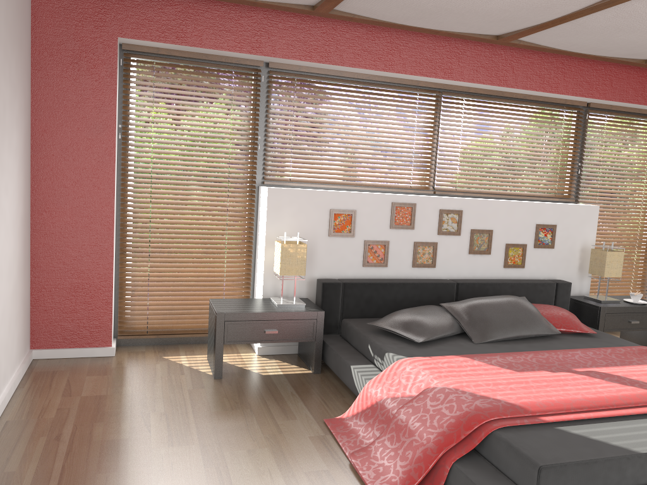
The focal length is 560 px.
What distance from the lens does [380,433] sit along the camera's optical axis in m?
2.67

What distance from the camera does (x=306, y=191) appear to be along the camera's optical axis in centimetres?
399

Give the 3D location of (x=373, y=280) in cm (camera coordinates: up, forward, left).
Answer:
(-27, 408, -37)

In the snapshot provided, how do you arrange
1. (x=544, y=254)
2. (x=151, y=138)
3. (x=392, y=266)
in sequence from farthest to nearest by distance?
(x=544, y=254)
(x=392, y=266)
(x=151, y=138)

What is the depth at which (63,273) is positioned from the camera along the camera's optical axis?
3.66 m

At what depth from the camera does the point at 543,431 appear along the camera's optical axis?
2.30 meters

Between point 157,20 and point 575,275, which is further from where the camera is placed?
point 575,275

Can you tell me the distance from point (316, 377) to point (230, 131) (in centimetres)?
184

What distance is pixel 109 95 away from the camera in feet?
11.8

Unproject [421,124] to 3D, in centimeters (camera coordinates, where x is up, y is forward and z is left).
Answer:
(96, 456, -79)

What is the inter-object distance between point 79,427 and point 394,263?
2429mm

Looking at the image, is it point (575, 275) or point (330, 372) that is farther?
point (575, 275)

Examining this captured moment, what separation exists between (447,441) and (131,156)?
2.83 metres

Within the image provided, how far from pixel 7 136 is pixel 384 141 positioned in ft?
8.57

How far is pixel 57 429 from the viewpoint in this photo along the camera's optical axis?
2.71 metres

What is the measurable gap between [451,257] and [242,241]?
5.37 feet

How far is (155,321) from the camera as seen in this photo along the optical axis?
406cm

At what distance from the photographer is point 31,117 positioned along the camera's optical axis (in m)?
3.49

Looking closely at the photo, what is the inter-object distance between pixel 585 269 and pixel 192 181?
337 cm

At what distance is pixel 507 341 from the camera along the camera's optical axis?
3639mm

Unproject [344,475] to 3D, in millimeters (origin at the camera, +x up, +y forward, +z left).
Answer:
(-1020, 2448, -90)

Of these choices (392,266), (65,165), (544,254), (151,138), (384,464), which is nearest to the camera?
(384,464)

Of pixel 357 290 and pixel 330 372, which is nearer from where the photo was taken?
pixel 330 372
